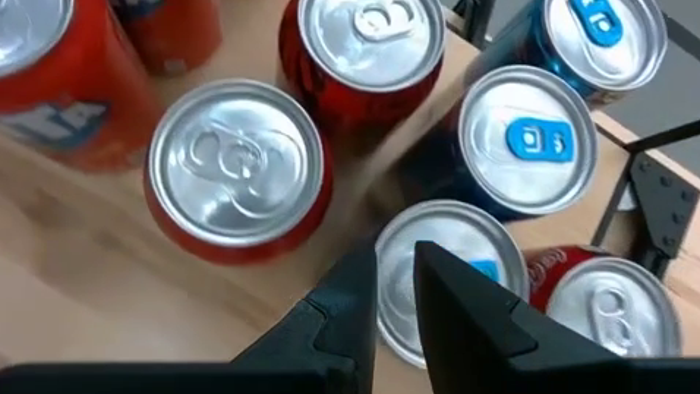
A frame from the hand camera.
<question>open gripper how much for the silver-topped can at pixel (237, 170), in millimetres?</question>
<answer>~56 mm.</answer>
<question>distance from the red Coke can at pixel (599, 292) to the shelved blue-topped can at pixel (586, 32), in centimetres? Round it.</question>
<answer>~9 cm.</answer>
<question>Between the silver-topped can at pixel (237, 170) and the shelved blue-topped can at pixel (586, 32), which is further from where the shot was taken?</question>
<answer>The shelved blue-topped can.</answer>
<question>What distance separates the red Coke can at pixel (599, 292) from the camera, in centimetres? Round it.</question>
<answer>~17 cm.</answer>
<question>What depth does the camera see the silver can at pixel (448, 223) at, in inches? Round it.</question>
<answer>~6 in.</answer>
